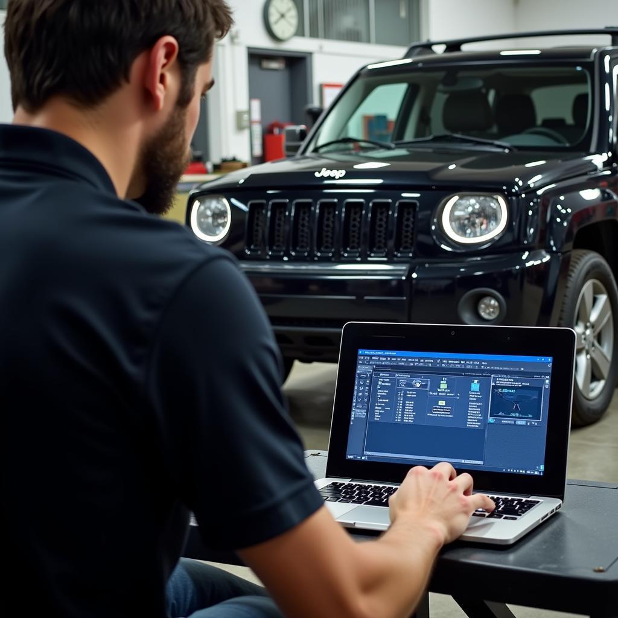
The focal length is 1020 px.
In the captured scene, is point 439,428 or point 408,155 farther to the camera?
point 408,155

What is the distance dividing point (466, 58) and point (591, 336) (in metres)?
1.61

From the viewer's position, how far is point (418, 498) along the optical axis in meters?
1.34

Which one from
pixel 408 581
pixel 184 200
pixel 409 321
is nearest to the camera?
pixel 408 581

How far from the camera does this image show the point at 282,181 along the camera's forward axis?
414cm

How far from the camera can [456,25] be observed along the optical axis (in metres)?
16.1

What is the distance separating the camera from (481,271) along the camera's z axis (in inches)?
146

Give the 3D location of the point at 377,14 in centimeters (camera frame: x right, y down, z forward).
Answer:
(99, -425, 1479)

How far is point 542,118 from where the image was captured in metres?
4.74

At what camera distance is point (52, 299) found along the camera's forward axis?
0.92 meters

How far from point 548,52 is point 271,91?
874 centimetres

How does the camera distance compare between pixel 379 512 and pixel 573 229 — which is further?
pixel 573 229

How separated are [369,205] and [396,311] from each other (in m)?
0.44

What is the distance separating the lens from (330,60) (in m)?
13.8

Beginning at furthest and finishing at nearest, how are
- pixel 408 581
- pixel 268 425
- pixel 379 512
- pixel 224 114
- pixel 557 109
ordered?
pixel 224 114
pixel 557 109
pixel 379 512
pixel 408 581
pixel 268 425

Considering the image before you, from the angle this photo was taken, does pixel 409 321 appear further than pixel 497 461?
Yes

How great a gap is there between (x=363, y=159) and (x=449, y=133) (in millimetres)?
760

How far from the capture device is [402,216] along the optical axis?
12.8ft

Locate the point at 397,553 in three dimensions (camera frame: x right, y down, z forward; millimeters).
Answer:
(99, 275, 1151)

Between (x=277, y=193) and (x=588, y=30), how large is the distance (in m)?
1.92

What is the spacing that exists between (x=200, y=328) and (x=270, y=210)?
325cm

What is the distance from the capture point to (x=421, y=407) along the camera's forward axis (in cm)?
164

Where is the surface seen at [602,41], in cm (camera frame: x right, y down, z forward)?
(451, -410, 1575)
